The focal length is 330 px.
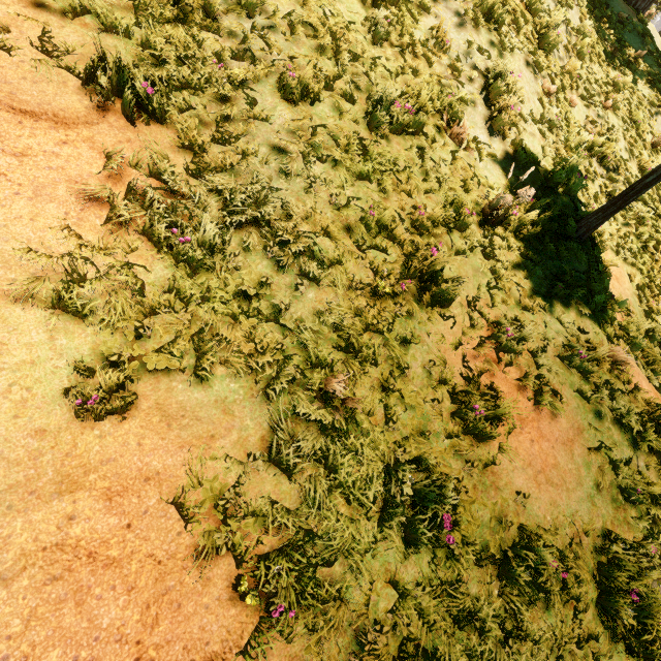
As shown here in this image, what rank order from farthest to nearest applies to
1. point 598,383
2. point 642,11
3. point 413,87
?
1. point 642,11
2. point 413,87
3. point 598,383

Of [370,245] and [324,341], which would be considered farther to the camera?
[370,245]

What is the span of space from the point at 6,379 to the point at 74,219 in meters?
1.25

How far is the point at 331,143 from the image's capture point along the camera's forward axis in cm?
361

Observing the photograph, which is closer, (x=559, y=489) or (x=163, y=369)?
(x=163, y=369)

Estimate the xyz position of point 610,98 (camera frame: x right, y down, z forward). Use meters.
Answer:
(7.78, -6.43, 9.16)

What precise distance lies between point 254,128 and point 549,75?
6701 mm

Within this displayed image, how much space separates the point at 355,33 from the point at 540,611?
6.72m

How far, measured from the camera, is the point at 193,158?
123 inches

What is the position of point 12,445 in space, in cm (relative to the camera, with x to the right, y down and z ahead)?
(-188, 68, 196)

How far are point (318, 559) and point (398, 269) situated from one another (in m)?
2.71

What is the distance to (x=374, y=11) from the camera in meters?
4.52

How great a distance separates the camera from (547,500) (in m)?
3.29

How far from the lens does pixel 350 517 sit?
8.39 feet

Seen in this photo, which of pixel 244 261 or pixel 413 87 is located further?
pixel 413 87

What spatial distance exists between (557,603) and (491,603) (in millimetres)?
903

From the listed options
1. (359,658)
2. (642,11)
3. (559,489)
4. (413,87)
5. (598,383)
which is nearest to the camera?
(359,658)

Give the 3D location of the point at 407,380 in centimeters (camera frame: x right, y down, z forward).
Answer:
(74, 48, 317)

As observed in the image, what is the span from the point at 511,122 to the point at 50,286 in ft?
21.3

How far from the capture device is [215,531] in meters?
2.25

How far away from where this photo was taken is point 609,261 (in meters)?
6.38

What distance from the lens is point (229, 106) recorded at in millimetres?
3344

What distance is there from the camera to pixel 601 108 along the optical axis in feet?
29.5
